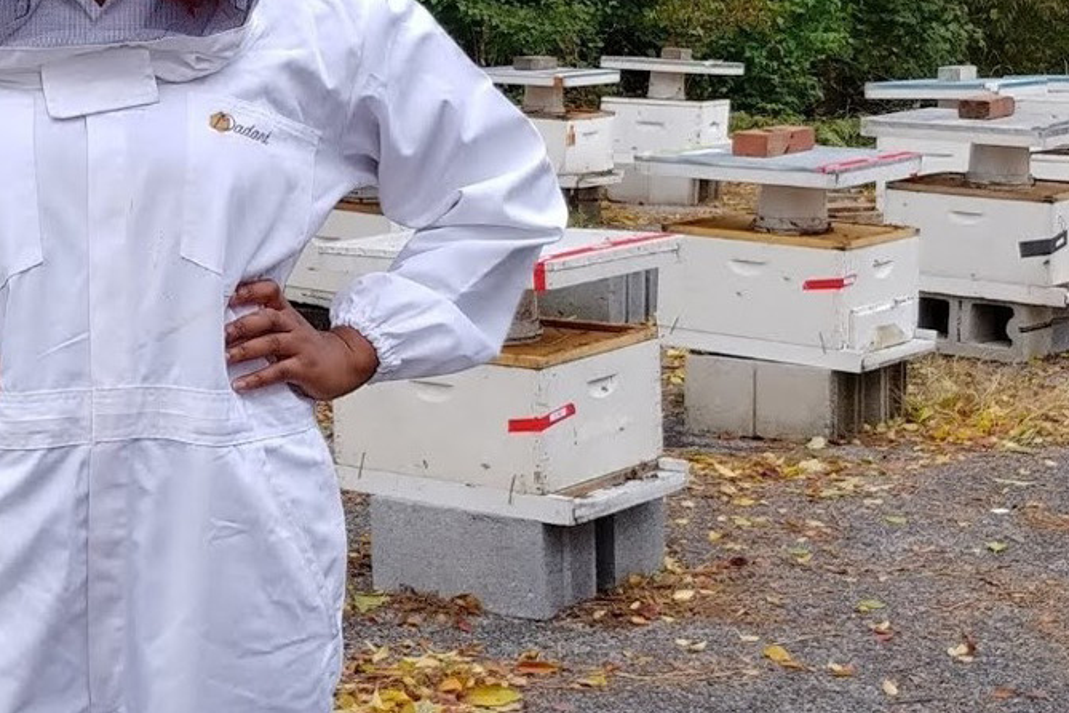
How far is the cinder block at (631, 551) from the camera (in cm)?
590.6
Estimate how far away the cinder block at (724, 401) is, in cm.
772.7
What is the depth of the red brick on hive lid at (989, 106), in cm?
875.8
